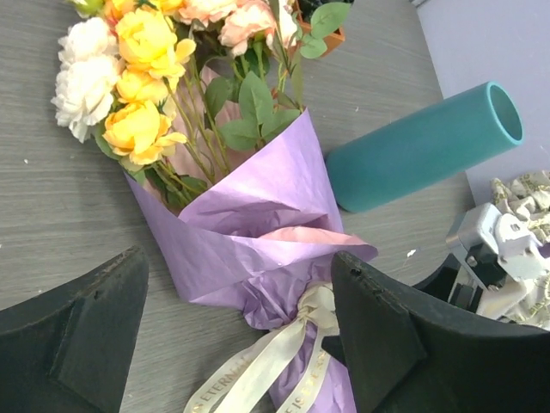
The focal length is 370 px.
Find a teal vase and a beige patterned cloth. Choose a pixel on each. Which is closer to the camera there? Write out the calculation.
Teal vase: at (465, 129), depth ~ 36.7 cm
Beige patterned cloth: at (546, 197), depth ~ 64.8 cm
Comparison: 36.7 < 64.8
Closer: teal vase
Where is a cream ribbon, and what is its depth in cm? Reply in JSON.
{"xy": [242, 379], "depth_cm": 31.1}
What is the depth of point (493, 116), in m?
0.348
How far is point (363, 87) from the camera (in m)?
0.631
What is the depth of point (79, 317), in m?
0.085
